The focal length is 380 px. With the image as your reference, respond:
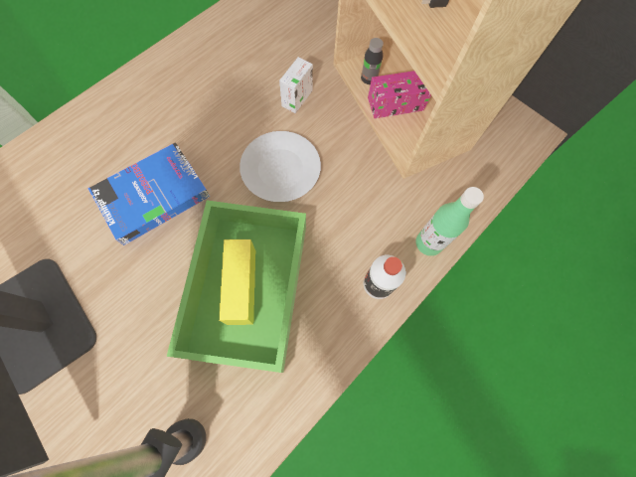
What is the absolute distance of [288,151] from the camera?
877mm

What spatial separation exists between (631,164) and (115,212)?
2083 mm

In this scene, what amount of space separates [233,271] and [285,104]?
44.1 centimetres

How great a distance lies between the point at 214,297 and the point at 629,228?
1.76m

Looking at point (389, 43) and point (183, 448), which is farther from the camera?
point (389, 43)

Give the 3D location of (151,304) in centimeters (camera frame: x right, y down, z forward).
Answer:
(-33.3, 13.2, 75.6)

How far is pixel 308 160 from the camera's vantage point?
86.3 centimetres

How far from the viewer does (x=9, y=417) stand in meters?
0.52

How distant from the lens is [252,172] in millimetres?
850

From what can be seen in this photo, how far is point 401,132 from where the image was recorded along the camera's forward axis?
0.90 metres

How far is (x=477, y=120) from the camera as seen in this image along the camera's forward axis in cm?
75.6

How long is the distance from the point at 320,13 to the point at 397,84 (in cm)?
36.1

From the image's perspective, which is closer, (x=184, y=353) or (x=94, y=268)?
(x=184, y=353)

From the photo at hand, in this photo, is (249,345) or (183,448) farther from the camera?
(249,345)

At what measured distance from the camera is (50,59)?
1.83 metres

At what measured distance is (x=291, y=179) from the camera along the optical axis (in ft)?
2.80

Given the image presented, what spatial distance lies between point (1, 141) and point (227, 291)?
123.8cm

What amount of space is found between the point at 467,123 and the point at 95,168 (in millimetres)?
807

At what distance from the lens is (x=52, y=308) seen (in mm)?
738

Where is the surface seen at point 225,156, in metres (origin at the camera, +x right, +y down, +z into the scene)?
(-0.214, -0.189, 0.873)

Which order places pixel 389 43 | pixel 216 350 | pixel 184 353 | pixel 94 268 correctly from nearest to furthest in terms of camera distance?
pixel 184 353 < pixel 216 350 < pixel 94 268 < pixel 389 43

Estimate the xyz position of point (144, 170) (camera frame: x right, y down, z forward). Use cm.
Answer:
(-37.5, -14.7, 81.7)

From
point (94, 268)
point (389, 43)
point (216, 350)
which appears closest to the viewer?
point (216, 350)
